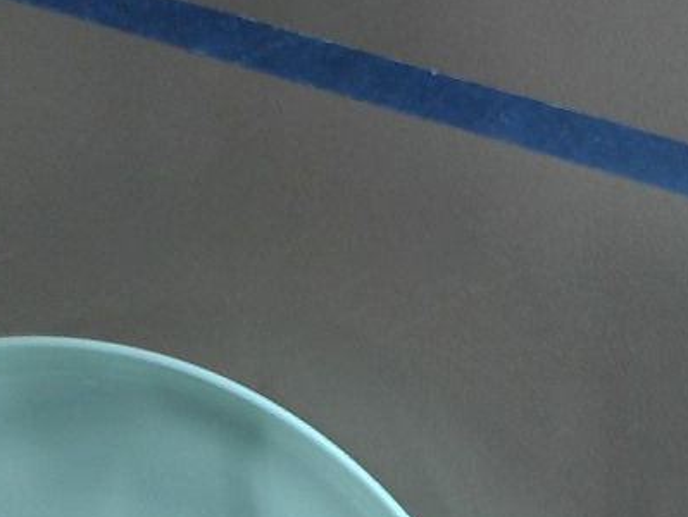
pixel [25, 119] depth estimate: 20 cm
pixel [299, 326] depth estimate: 19 cm
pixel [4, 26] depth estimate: 20 cm
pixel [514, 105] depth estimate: 18 cm
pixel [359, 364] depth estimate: 19 cm
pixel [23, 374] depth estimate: 20 cm
